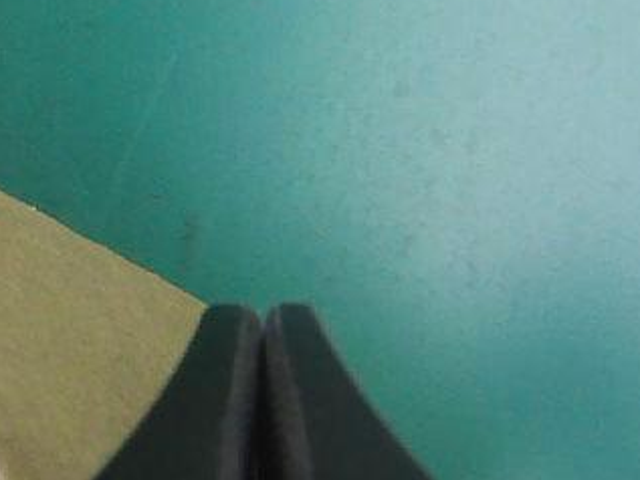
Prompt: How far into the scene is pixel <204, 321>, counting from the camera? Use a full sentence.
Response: Looking through the camera, pixel <204, 321> is about 11.4 cm away.

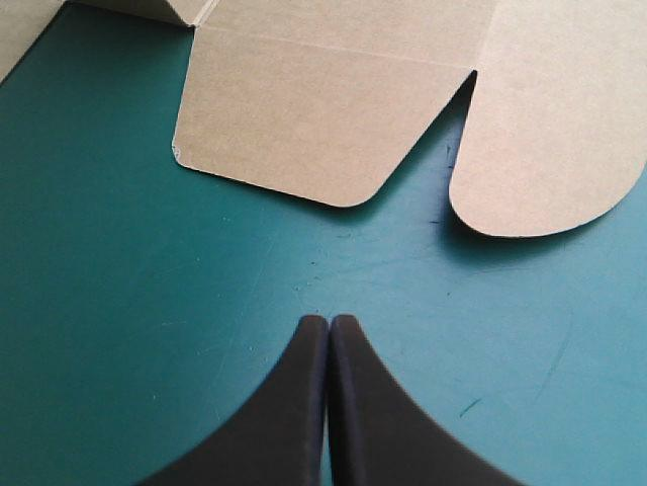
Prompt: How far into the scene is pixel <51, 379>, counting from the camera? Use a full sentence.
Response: Looking through the camera, pixel <51, 379> is about 23.6 cm away.

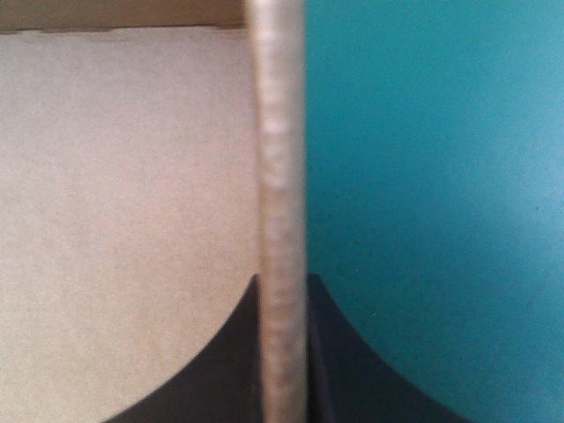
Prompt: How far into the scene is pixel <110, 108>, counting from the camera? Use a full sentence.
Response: Looking through the camera, pixel <110, 108> is about 16.9 cm away.

